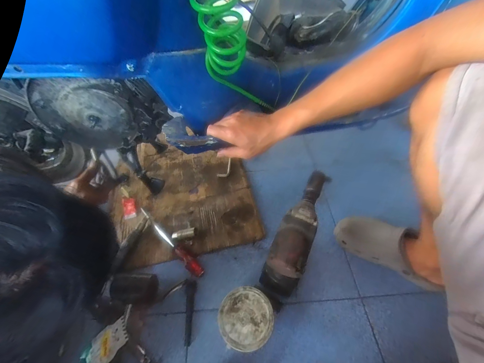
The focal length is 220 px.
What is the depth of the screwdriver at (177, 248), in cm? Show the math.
Edges: (142, 208), (200, 276)
True size across the line of sight ≈ 24.2 cm
Apparent size = √((200 - 142)² + (276 - 208)²) = 89 px
Distance = focal length · true size / apparent size = 220 · 24.2 / 89 = 59.8 cm
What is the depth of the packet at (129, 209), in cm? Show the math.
Edges: (125, 197), (128, 219)
True size across the line of sight ≈ 6.8 cm
Apparent size = √((128 - 125)² + (219 - 197)²) = 22 px
Distance = focal length · true size / apparent size = 220 · 6.8 / 22 = 68.0 cm
